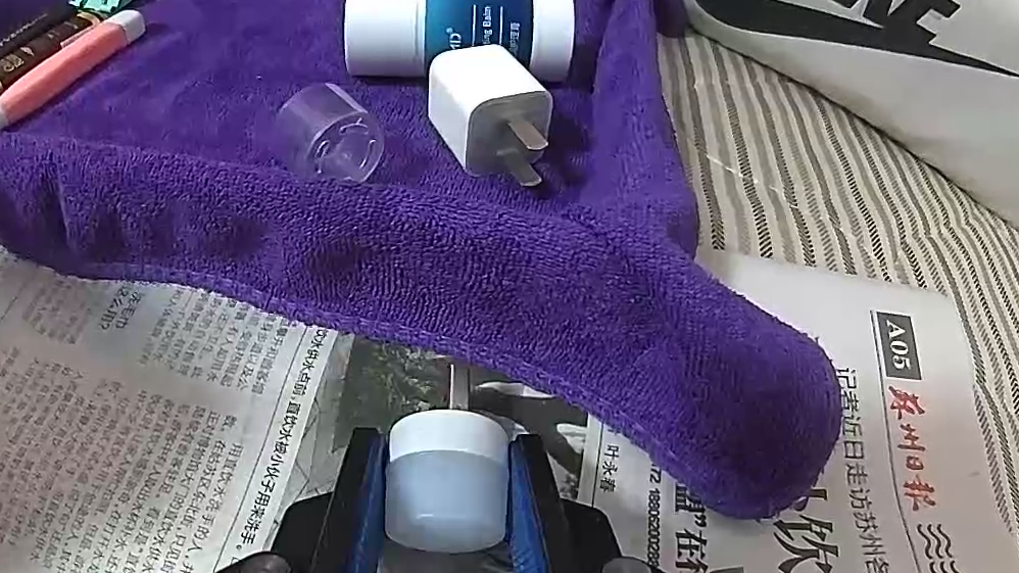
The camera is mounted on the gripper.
<question>Confirm or deny: the white charger plug is wider than 2 cm.</question>
<answer>Yes</answer>
<question>dist the white charger plug at column 486, row 104 to the towel at column 152, row 173, in cm? Digits only.</question>
<answer>8.6</answer>
<question>Along the viewing direction, how far away is the white charger plug, in cm? Digits only.</question>
<answer>16.0</answer>
